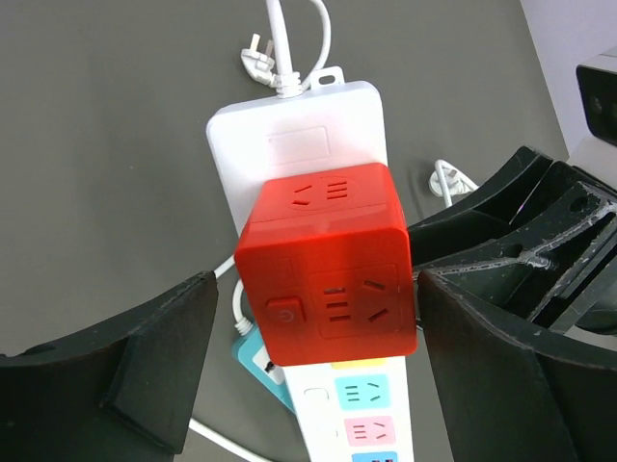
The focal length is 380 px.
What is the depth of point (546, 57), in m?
0.614
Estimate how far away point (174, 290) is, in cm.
12.1
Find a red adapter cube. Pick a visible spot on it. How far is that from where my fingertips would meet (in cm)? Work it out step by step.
Where the fingertips would meet: pixel (315, 280), depth ≈ 14.9 cm
Red adapter cube: pixel (324, 254), depth ≈ 12.1 cm
Forward = object depth − fingertip depth = 12.1 − 14.9 = -2.8 cm
Right of the fingertips ≈ 0.3 cm
Down from the fingertips ≈ -1.2 cm
Straight-line distance = √(forward² + right² + down²) = √((-2.8)² + 0.3² + (-1.2)²) = 3.1 cm
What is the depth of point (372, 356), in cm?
14.0
